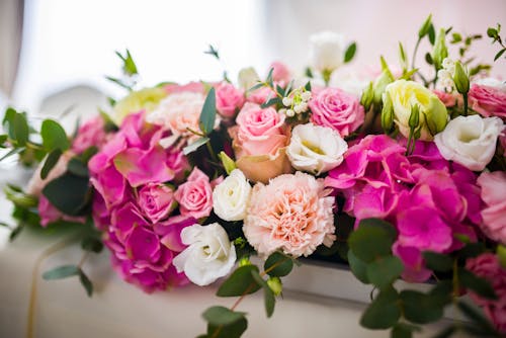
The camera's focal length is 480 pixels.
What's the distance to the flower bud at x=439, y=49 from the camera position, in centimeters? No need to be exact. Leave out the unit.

42

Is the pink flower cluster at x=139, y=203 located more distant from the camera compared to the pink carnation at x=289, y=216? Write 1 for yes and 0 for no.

1

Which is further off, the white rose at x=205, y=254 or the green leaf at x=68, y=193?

green leaf

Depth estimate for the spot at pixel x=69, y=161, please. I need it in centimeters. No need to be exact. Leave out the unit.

47

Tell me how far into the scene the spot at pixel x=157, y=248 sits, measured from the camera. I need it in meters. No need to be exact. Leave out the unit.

0.41

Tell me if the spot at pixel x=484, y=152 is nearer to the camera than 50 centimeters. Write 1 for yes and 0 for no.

1

